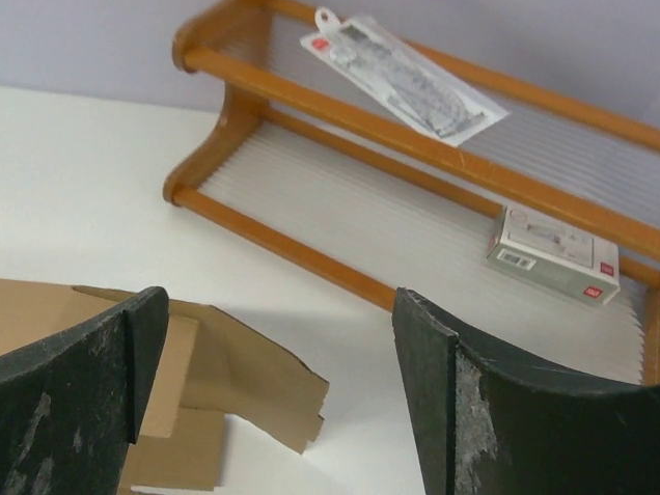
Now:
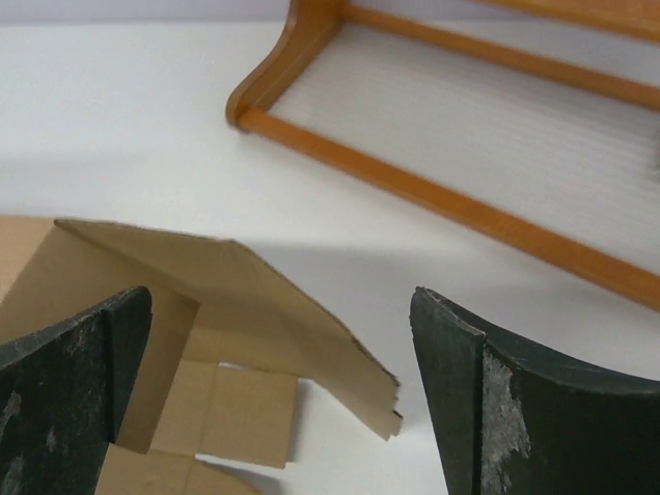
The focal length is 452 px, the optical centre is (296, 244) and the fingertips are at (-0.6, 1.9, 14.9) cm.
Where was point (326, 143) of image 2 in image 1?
[247, 221]
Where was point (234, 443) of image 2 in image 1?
[167, 473]
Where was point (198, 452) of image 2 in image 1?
[134, 485]
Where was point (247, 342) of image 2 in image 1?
[190, 382]
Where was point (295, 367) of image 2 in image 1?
[223, 404]
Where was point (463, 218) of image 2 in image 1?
[355, 288]
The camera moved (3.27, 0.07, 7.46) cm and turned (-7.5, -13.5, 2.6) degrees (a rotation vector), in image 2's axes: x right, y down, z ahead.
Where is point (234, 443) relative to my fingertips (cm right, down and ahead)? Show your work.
In image 1: (167, 473)
Lens distortion: small
Without the rotation = (167, 473) rotated by (7.5, 13.5, -2.6) degrees = (289, 399)
Disparity in x = 289 - 234 = 55 px
Pixels from centre = 289 - 296 = -7 px
Depth = (focal length × move right - pixels from centre × move ahead) / disparity = (452 × 3.27 - (-7) × 7.46) / 55 = (1478.04 - (-52.22)) / 55 = 1530.26 / 55 = 27.8 cm
Right of the camera = (x - centre x) × depth / focal length = (234 - 296) × 27.8 / 452 = -3.8 cm
Down from the camera = (y - centre y) × depth / focal length = (443 - 244) × 27.8 / 452 = 12.2 cm
From the fingertips = (right, down, depth) - fingertips = (-3.8, 12.2, 27.8) - (-0.6, 1.9, 14.9) = (-3.2, 10.3, 12.9) cm
Would closing now pinch that exact spot? no
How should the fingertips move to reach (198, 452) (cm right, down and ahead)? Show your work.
In image 1: (134, 485)
Lens distortion: small
Without the rotation = (134, 485) rotated by (7.5, 13.5, -2.6) degrees = (261, 408)
Disparity in x = 261 - 198 = 63 px
Pixels from centre = 261 - 296 = -35 px
Depth = (focal length × move right - pixels from centre × move ahead) / disparity = (452 × 3.27 - (-35) × 7.46) / 63 = (1478.04 - (-261.1)) / 63 = 1739.14 / 63 = 27.6 cm
Right of the camera = (x - centre x) × depth / focal length = (198 - 296) × 27.6 / 452 = -6.0 cm
Down from the camera = (y - centre y) × depth / focal length = (452 - 244) × 27.6 / 452 = 12.7 cm
From the fingertips = (right, down, depth) - fingertips = (-6.0, 12.7, 27.6) - (-0.6, 1.9, 14.9) = (-5.4, 10.8, 12.7) cm
Would closing now pinch that exact spot? no
